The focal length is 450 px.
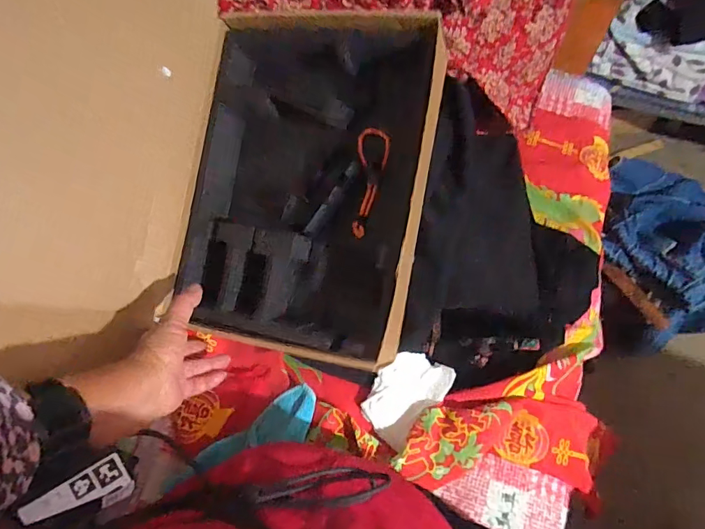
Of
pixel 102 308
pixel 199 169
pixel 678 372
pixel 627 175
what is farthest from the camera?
pixel 678 372

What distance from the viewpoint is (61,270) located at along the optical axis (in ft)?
1.46

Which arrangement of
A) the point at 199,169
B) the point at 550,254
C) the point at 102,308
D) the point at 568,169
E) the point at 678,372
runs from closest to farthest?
the point at 102,308 → the point at 199,169 → the point at 550,254 → the point at 568,169 → the point at 678,372

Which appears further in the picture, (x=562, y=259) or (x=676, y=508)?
(x=676, y=508)

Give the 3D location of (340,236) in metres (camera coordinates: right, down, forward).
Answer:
(-0.013, -0.032, 0.519)

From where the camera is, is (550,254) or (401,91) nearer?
(401,91)

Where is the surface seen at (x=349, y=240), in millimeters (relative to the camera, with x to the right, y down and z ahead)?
(-4, -28, 519)

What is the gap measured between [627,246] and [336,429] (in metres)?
0.59

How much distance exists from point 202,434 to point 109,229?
0.26 metres

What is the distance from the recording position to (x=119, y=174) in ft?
1.53

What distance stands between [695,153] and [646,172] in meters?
0.58

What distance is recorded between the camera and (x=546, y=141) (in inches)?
28.82

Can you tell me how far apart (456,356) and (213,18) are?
492 mm

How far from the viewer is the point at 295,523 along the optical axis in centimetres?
35.8

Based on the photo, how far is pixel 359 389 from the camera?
0.56 meters

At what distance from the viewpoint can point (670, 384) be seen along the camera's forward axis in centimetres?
92.8

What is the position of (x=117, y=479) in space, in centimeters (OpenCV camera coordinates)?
(-16.4, 15.0, 31.6)

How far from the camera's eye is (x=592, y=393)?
103.1 centimetres

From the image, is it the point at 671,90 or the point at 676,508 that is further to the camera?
the point at 671,90

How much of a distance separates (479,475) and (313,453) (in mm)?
230

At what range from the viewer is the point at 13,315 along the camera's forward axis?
1.376 feet

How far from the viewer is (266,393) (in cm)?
55.6

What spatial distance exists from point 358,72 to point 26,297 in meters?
0.40
